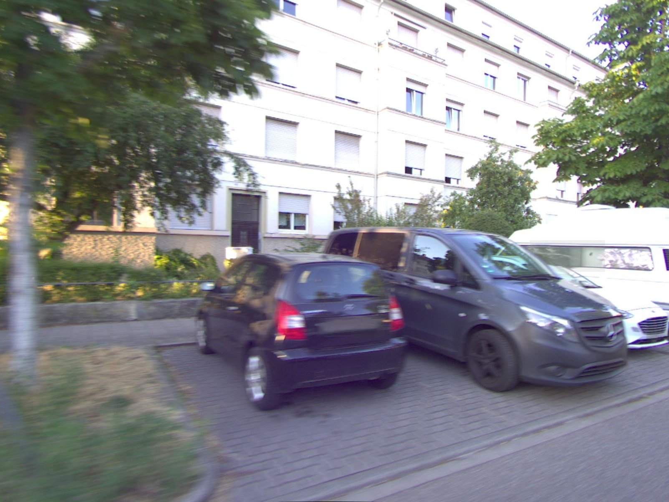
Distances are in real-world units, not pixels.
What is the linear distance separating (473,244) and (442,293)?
191cm

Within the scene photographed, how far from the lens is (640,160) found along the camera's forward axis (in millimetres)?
9574

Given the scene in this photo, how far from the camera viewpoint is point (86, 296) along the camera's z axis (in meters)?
8.04

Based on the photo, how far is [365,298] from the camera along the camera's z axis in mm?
4066

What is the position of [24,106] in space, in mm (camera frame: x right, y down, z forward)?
(-2847, -1269, 3756)

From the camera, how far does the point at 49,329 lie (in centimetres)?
679

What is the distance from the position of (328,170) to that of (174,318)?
40.1 ft

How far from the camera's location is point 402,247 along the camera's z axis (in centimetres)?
612

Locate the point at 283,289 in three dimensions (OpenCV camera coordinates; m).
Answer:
(-0.47, 0.34, 3.78)

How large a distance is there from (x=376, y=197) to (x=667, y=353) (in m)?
14.8

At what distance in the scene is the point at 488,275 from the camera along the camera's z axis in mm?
4879

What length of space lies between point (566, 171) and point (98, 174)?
39.2 ft

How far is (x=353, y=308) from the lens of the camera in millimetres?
4040

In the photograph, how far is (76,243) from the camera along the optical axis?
42.7ft

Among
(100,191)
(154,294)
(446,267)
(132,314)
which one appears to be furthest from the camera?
(100,191)

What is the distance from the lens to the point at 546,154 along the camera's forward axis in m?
10.4

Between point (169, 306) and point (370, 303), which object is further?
point (169, 306)

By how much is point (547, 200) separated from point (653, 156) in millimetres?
19297

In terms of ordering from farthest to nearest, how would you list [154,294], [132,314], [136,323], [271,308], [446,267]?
1. [154,294]
2. [132,314]
3. [136,323]
4. [446,267]
5. [271,308]

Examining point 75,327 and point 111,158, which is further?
point 111,158

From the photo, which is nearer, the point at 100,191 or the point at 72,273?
the point at 72,273

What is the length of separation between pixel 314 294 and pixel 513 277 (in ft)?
8.37

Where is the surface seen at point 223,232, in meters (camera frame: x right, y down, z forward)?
(-4.40, -0.71, 16.19)
